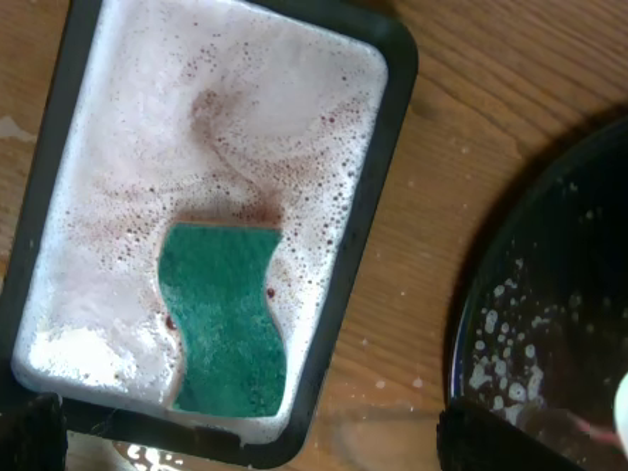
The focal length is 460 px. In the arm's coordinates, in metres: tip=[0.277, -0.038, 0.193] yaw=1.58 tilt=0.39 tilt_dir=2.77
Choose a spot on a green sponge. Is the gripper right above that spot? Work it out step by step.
Green sponge: at (216, 256)
Spot straight below the gripper: (205, 284)
Offset right in the picture: about 0.006 m
Offset up in the picture: about 0.016 m
Picture right, in the arm's axes = (cos(yaw), sin(yaw)) = (cos(1.58), sin(1.58)) = (-0.009, 1.000)
Picture up, in the arm's axes = (-sin(yaw), cos(yaw)) = (-1.000, -0.009)
Move = offset right * picture right + offset up * picture up = 0.006 * (-0.009, 1.000) + 0.016 * (-1.000, -0.009) = (-0.016, 0.006) m
Target = tip + move = (0.277, -0.038) + (-0.016, 0.006) = (0.261, -0.032) m
Distance to move = sqrt((-0.016)^2 + 0.006^2) = 0.017 m
Lined up (within 0.02 m)? 0.017 < 0.02, so yes
